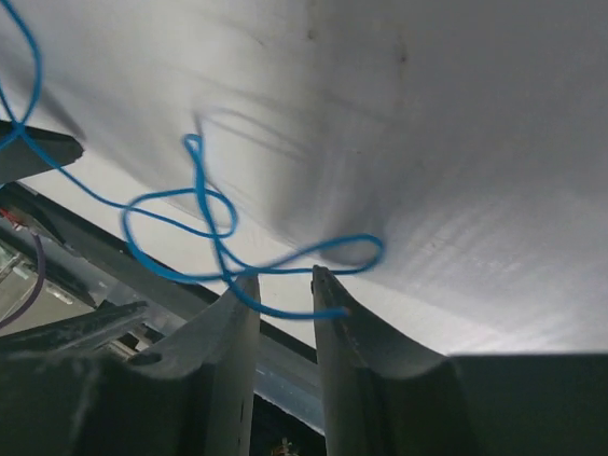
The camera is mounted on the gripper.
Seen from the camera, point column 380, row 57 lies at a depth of 73 mm.
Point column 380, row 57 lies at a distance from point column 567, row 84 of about 29 mm.
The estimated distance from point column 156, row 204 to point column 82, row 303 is 727 mm.
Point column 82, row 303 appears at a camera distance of 804 mm.
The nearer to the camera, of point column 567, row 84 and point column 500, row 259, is point column 567, row 84.
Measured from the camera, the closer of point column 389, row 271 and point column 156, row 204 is point column 389, row 271.
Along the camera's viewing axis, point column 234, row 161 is 126 mm out.
